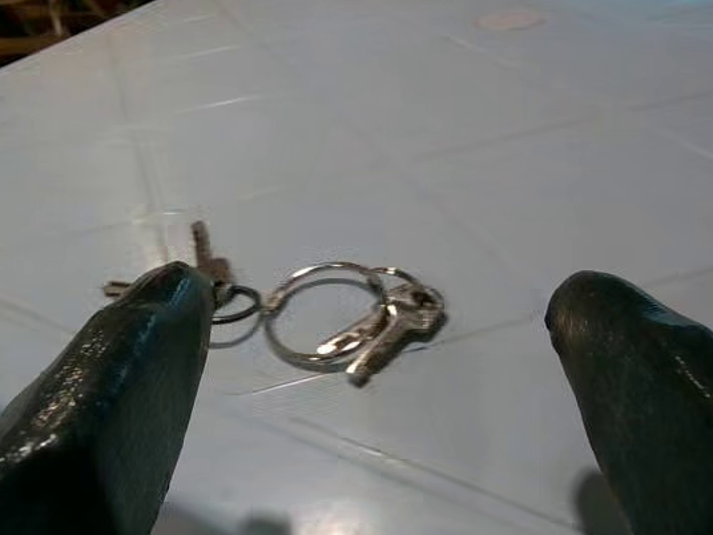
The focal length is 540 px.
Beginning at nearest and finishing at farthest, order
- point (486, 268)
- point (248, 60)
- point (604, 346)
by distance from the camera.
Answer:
1. point (604, 346)
2. point (486, 268)
3. point (248, 60)

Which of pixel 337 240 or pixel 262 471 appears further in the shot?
pixel 337 240

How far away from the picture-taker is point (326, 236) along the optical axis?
19.7 cm

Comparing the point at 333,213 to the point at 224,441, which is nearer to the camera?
the point at 224,441

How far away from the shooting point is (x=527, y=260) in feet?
0.57

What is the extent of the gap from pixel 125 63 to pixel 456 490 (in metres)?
0.39

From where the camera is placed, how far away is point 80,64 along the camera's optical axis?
0.40m

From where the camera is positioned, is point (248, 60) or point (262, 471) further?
point (248, 60)

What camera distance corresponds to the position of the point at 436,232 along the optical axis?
19.2 cm

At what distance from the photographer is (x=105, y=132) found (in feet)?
0.97

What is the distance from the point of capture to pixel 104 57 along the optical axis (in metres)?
0.41

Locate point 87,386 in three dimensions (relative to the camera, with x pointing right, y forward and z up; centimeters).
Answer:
(-3.1, 6.1, -1.4)

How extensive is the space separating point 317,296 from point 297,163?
89mm

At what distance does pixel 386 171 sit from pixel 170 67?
0.23m

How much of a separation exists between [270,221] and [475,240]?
78 mm

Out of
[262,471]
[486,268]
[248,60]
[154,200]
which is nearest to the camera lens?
[262,471]

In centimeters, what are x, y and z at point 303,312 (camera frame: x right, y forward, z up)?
(-1.7, 16.8, -1.4)

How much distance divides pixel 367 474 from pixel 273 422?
0.03 metres

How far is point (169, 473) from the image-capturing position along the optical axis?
0.08 meters

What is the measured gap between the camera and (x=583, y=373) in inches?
3.66

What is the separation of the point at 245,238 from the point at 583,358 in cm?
13.7

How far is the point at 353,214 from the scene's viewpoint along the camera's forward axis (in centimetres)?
20.5

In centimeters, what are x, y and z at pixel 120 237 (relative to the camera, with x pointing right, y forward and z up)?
(-9.4, 20.9, 1.2)
